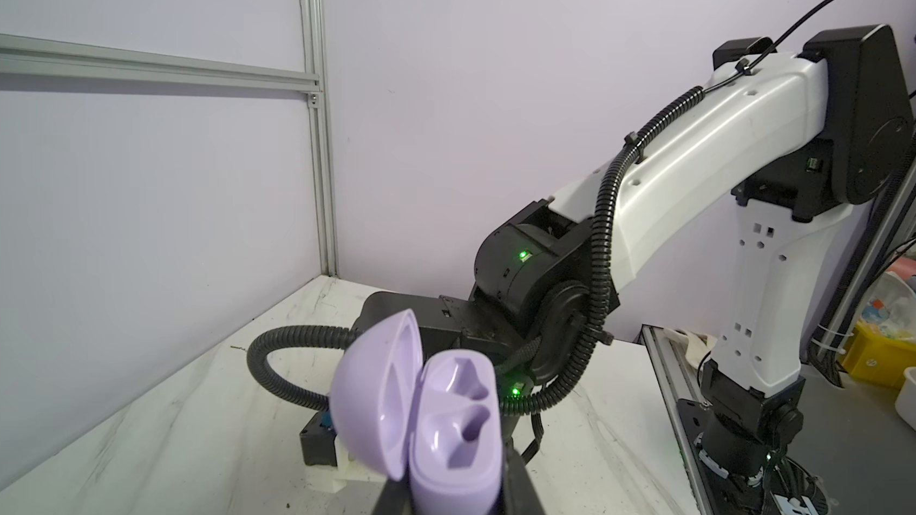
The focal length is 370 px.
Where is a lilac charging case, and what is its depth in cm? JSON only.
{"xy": [416, 416], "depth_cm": 8.4}
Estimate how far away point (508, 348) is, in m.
0.215
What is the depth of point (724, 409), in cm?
42.4
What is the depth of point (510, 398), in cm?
22.1
